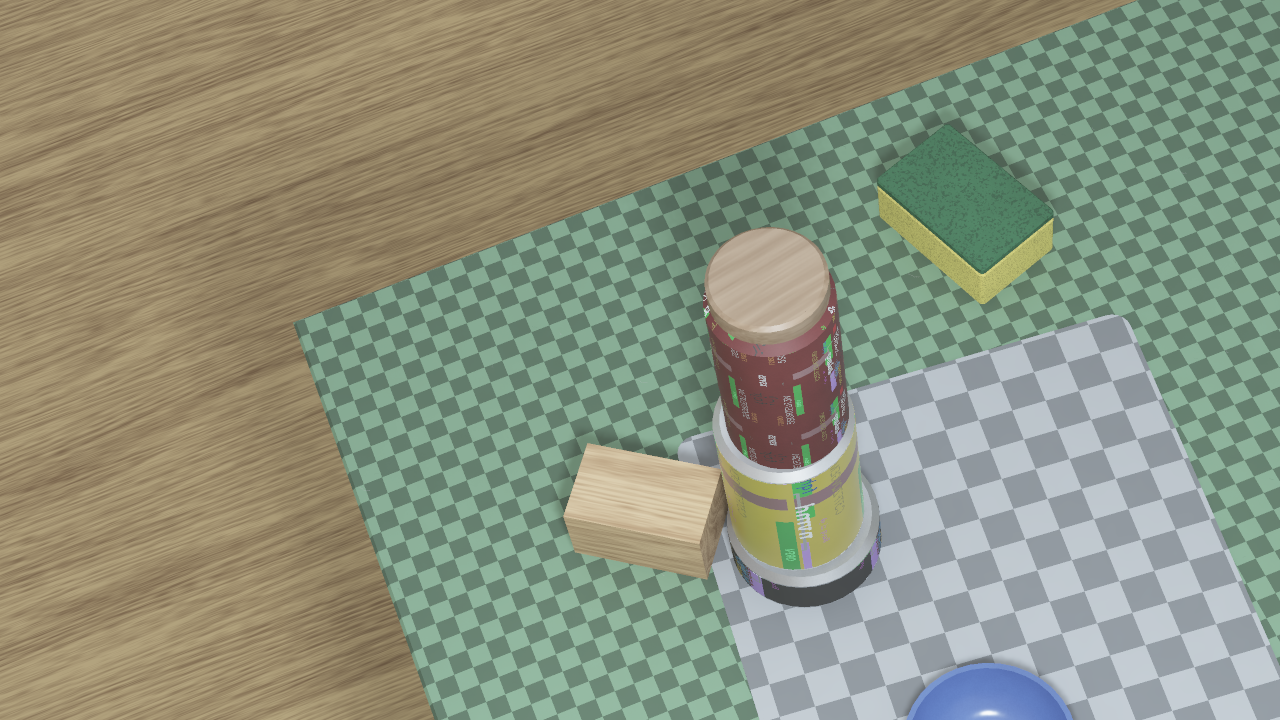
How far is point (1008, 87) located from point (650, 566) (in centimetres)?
39.1

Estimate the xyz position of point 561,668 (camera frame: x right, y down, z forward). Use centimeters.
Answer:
(-4.4, 17.2, 139.8)

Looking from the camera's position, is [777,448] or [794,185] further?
[794,185]

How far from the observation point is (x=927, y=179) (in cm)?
148.6

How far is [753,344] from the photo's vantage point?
117.6cm

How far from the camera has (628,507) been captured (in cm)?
139.2

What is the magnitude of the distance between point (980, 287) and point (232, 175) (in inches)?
43.05

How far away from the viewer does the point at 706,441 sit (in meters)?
1.46

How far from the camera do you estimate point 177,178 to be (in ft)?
7.83

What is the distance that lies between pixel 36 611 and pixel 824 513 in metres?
1.06

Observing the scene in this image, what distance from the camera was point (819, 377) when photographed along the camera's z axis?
3.962ft

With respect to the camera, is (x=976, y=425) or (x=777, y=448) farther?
(x=976, y=425)

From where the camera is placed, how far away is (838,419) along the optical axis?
4.128ft

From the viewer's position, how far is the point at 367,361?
1518mm

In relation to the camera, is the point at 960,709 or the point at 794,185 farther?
the point at 794,185

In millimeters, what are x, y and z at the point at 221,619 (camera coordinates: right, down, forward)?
(-358, 222, 2139)

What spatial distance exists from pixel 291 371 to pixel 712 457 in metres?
0.88
